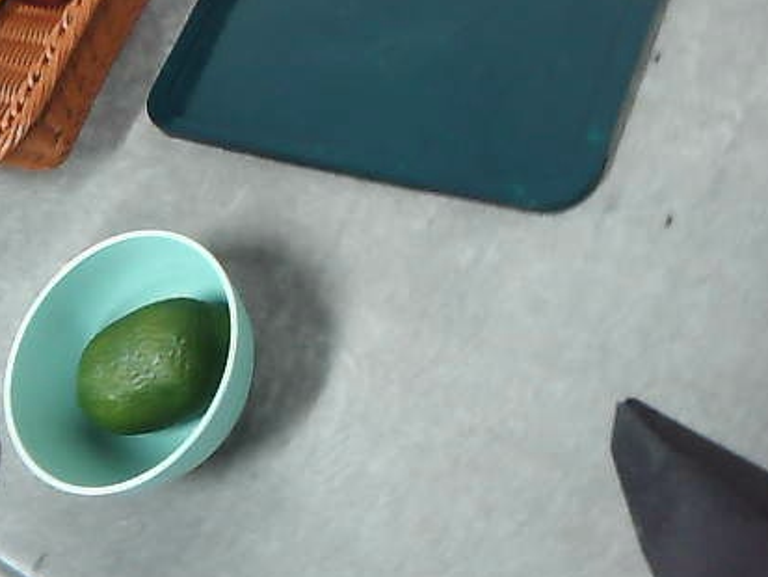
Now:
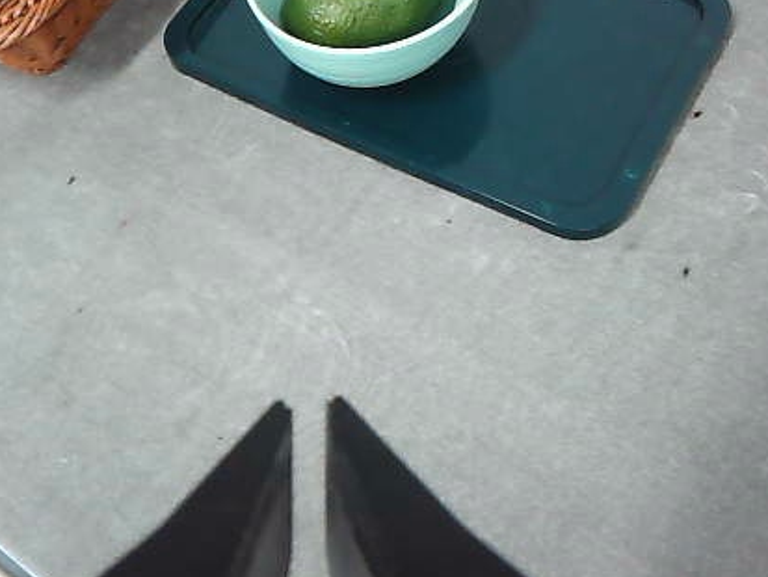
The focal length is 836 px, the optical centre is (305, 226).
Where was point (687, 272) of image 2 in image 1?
[670, 222]
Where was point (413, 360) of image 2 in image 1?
[418, 365]
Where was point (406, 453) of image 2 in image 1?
[424, 458]
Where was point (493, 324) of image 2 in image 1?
[488, 315]
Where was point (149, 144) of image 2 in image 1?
[152, 211]
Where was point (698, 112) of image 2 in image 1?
[658, 55]
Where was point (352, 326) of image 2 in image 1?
[357, 345]
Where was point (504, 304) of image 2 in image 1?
[496, 292]
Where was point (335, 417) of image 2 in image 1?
on the gripper
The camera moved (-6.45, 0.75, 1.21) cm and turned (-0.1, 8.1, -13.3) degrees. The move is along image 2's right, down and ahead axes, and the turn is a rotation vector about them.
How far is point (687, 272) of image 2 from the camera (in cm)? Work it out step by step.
In image 1: (670, 222)
Lens distortion: small
Corrected for the turn = (670, 222) rotated by (0.1, -8.1, 13.3) degrees = (529, 288)
Parallax in x = 529 - 687 = -158 px
Pixels from centre = 529 - 305 = 224 px
Depth = (focal length × move right - pixels from centre × move ahead) / parallax = (836 × (-6.45) - 224 × 1.21) / (-158) = (-5392.2 - 271.04) / (-158) = -5663.24 / (-158) = 35.8 cm
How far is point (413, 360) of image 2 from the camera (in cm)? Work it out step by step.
In image 1: (418, 365)
Lens distortion: small
Corrected for the turn = (418, 365) rotated by (0.1, -8.1, 13.3) degrees = (266, 371)
Parallax in x = 266 - 413 = -147 px
Pixels from centre = 266 - 305 = -39 px
Depth = (focal length × move right - pixels from centre × move ahead) / parallax = (836 × (-6.45) - (-39) × 1.21) / (-147) = (-5392.2 - (-47.19)) / (-147) = -5345.01 / (-147) = 36.4 cm
